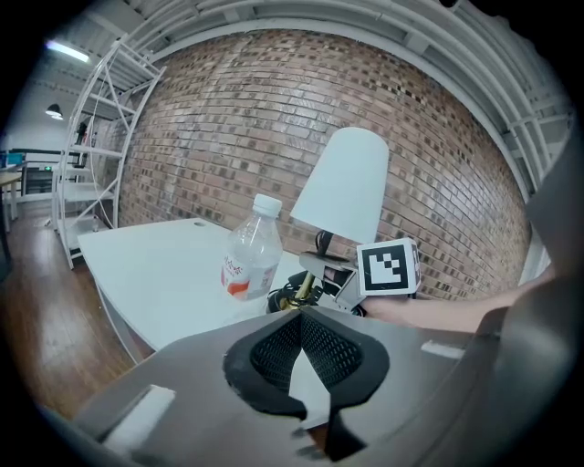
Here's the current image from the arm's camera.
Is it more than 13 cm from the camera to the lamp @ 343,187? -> yep
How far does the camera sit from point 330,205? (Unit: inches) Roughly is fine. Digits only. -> 7
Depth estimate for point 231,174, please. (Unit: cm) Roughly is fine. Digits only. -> 66
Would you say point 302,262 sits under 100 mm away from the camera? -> nope
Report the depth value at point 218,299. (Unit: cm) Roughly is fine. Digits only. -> 26
